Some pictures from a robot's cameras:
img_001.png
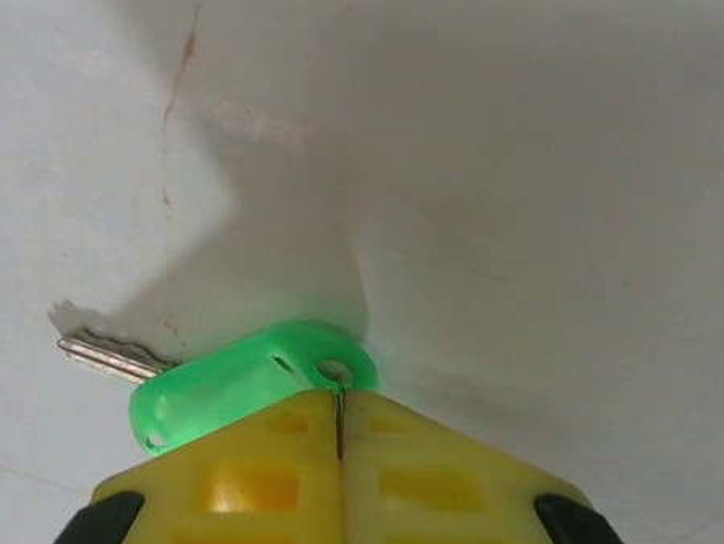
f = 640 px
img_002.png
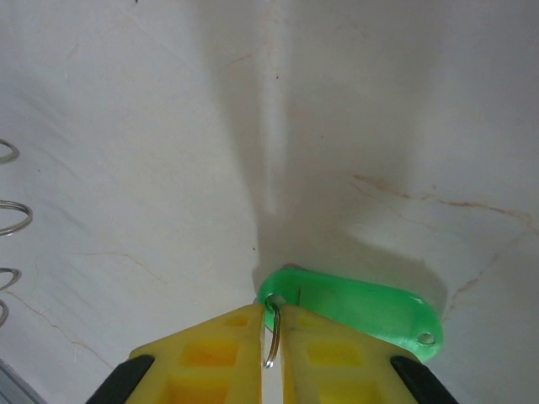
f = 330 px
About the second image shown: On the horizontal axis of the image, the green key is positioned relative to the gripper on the right.
